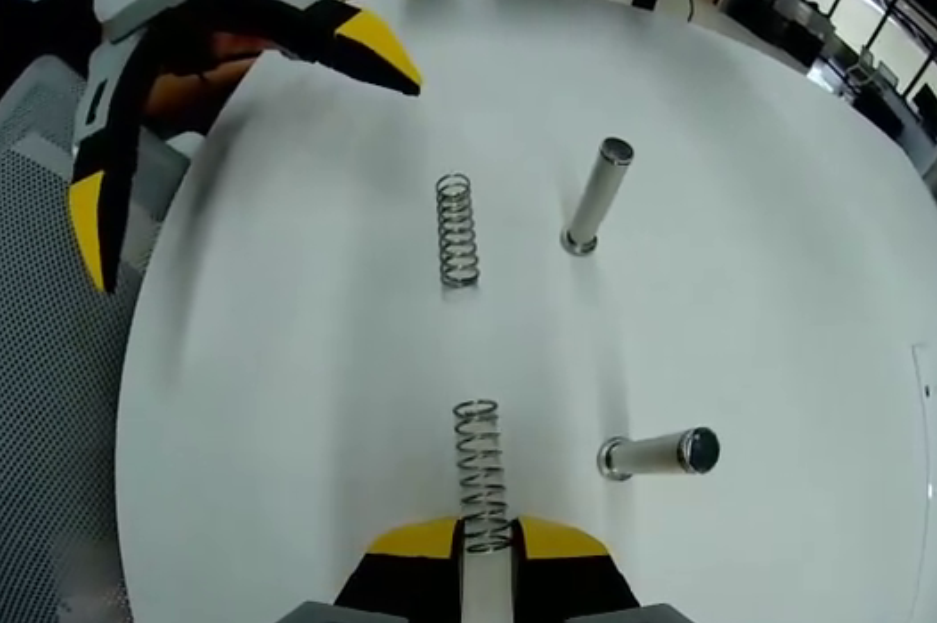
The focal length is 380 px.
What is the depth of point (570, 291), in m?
0.151
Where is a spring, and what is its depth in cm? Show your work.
Location: (478, 417)
Endpoints: (459, 478), (502, 474)
Span in pixels = sqrt((502 - 459)^2 + (478 - 474)^2) = 43 px
Actual span: about 1.5 cm
Distance = focal length * actual span / span in pixels = 380 * 1.5 / 43 = 13.3 cm
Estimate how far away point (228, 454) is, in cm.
12.7
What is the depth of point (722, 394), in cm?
13.8
